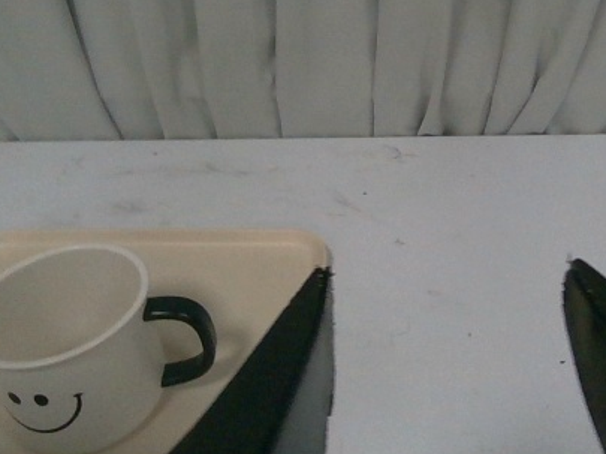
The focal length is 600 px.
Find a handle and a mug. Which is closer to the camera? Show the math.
Handle: pixel (187, 310), depth ~ 32.5 cm
Mug: pixel (92, 390), depth ~ 29.5 cm
Compare the depths: 29.5 < 32.5
Closer: mug
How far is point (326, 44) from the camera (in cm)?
56.0
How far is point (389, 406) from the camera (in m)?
0.371
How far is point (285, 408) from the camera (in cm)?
6.8
